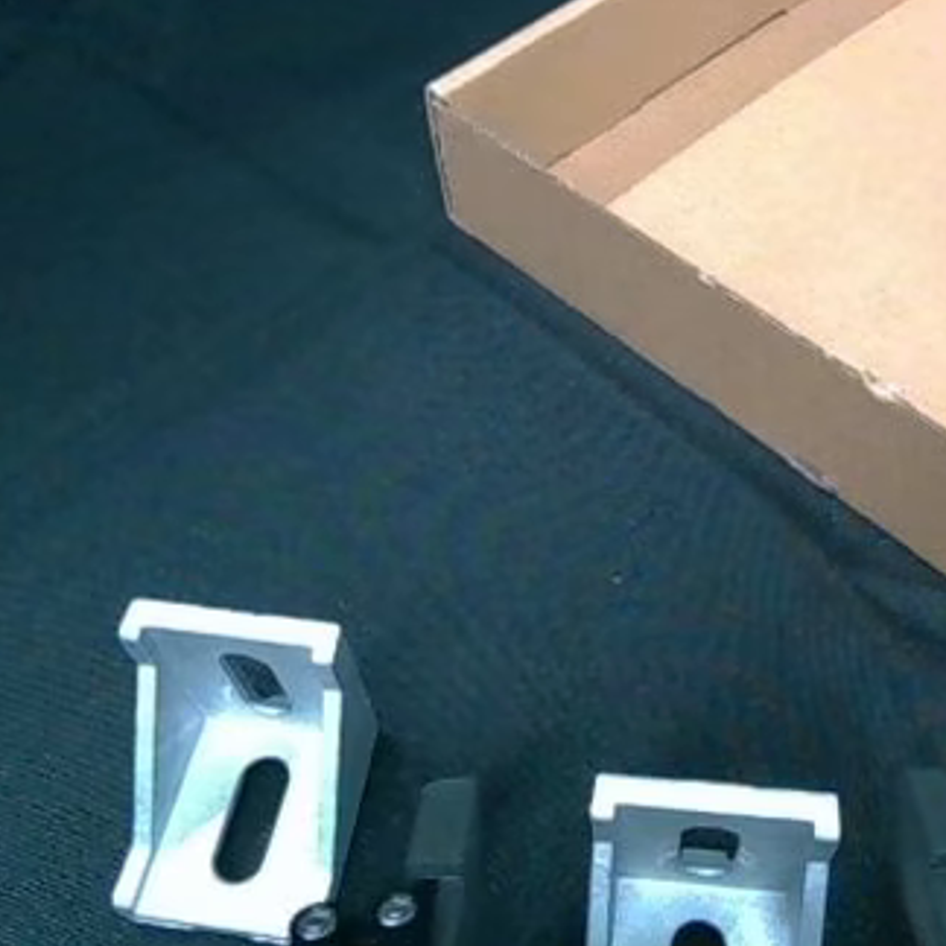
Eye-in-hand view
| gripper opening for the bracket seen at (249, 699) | 1.5 in |
